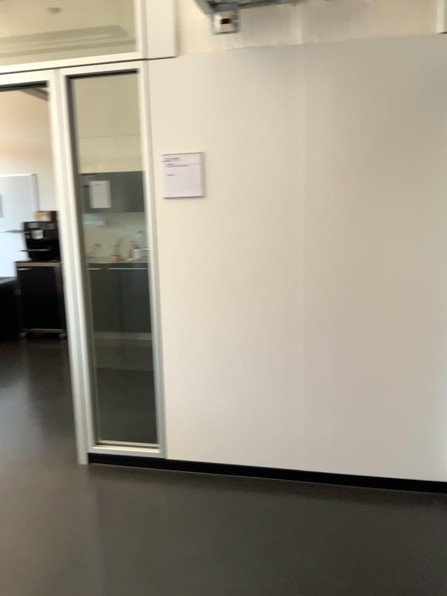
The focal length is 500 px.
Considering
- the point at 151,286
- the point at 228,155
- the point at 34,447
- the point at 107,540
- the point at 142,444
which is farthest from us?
the point at 34,447

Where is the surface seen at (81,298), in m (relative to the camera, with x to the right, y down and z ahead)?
(-0.77, 0.01, 2.69)

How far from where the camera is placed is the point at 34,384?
4289 mm

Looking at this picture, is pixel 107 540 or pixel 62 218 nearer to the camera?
pixel 107 540

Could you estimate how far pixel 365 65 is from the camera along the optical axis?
222 cm

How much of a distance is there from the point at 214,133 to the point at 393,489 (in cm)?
197

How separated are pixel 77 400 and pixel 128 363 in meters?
1.97

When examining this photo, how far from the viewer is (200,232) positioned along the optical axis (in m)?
2.51

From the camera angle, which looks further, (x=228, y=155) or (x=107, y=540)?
(x=228, y=155)

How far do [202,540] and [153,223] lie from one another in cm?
150

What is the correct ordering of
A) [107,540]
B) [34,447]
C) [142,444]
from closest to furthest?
1. [107,540]
2. [142,444]
3. [34,447]

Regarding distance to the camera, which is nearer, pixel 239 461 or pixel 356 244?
pixel 356 244

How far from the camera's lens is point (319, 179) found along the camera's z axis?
7.71 ft

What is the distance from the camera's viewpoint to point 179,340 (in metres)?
2.63

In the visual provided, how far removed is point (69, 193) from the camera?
2572 millimetres

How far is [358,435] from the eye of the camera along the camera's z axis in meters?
2.52

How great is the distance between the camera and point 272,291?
2.49 m

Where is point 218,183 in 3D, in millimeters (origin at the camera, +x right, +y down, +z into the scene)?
(-27, -550, 2449)

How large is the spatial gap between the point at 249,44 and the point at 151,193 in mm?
832

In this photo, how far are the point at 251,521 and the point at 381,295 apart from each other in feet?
3.99

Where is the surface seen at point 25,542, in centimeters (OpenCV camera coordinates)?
(-87, 108, 220)

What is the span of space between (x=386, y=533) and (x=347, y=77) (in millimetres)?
2042

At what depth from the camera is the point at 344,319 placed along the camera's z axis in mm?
2441
